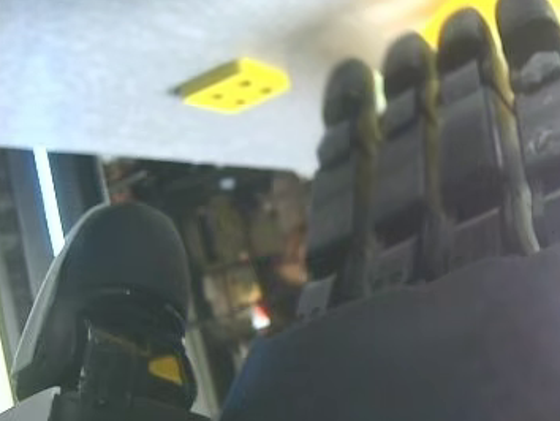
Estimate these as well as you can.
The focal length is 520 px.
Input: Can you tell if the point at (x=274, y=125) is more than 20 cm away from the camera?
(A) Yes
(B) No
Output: A
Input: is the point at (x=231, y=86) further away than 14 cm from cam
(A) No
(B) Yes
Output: B
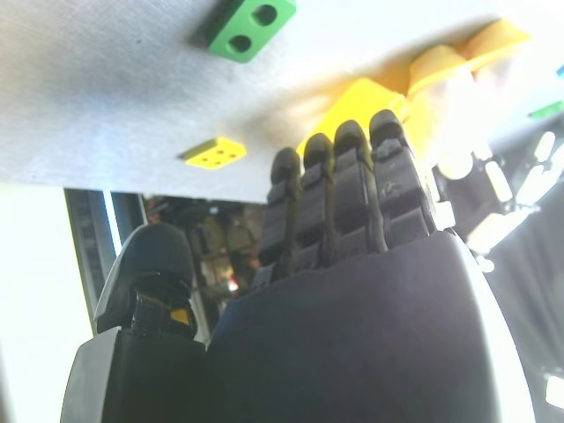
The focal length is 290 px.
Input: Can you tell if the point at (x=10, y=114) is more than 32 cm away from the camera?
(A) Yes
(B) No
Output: B
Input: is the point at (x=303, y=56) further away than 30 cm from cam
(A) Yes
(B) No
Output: B
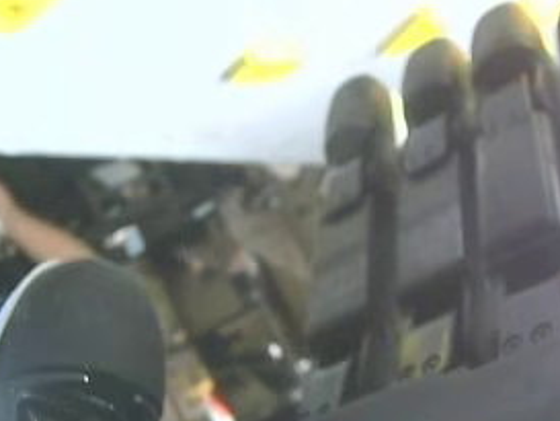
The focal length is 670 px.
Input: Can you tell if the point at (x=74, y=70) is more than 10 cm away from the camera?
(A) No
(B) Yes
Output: B
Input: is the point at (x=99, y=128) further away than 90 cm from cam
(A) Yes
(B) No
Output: B
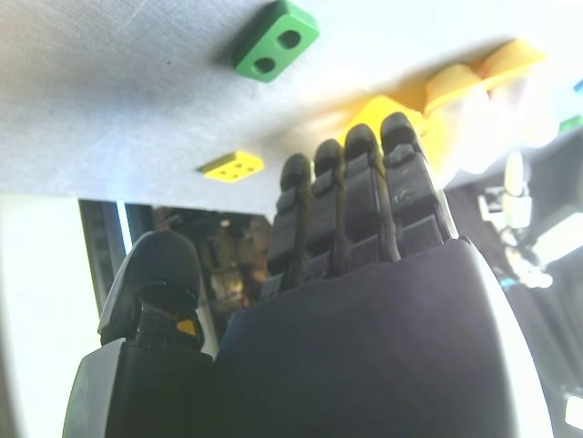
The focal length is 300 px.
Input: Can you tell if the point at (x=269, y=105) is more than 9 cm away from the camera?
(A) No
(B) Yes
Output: B
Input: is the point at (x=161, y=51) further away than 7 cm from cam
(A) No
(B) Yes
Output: B
